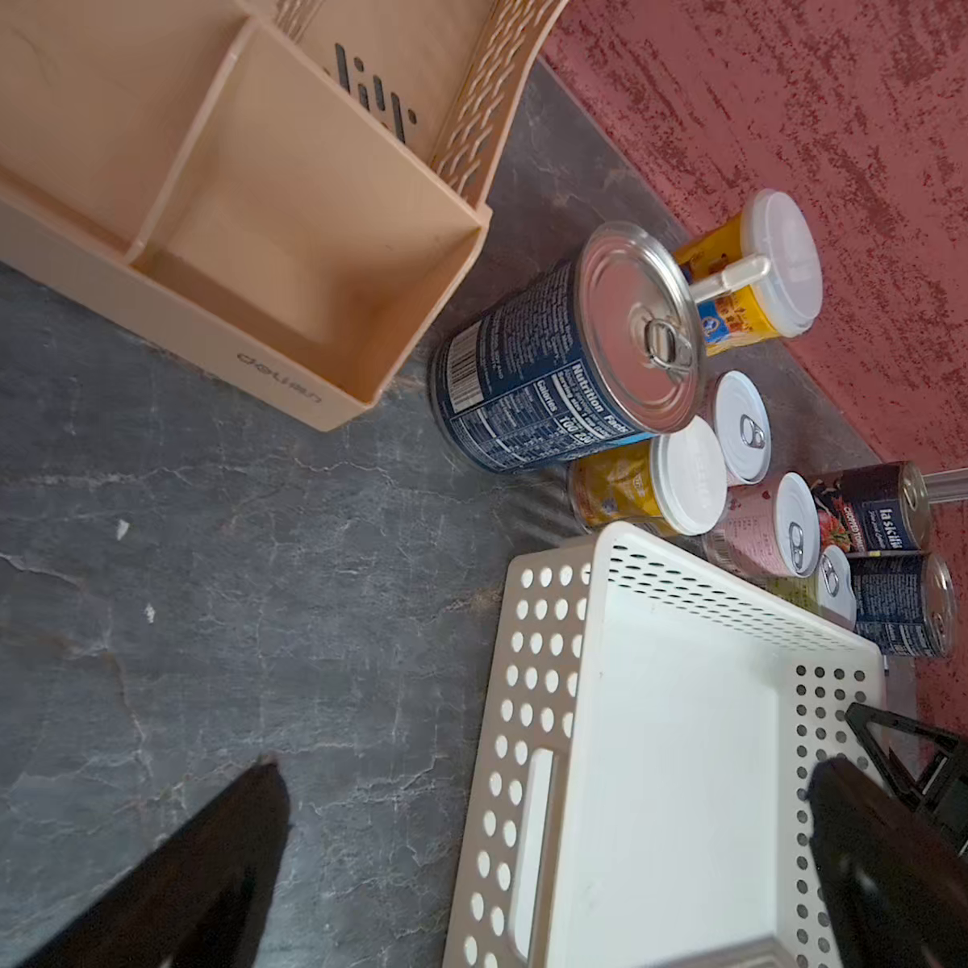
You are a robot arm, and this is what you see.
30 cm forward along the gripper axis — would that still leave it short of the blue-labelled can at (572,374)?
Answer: no
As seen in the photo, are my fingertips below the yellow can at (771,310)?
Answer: yes
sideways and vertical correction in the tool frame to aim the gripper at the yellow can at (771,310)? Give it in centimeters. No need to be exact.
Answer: right 11 cm; up 4 cm
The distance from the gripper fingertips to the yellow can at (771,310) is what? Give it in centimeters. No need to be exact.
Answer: approximately 23 cm
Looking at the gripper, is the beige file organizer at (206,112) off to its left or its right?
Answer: left
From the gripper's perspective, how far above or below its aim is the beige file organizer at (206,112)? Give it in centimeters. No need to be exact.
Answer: up 11 cm
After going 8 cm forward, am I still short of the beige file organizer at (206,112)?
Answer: yes
